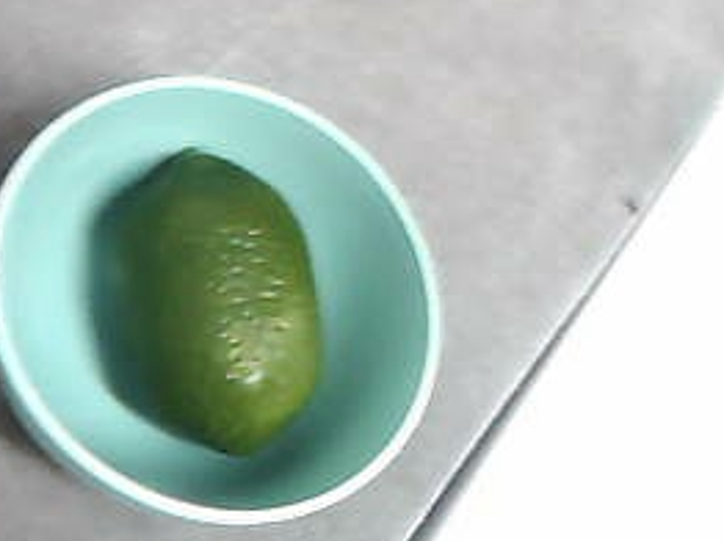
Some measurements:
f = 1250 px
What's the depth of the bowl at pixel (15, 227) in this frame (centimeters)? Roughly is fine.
I'd estimate 32cm.
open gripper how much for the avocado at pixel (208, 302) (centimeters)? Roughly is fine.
I'd put it at 5cm.
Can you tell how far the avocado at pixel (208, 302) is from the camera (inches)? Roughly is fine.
Depth: 13in.
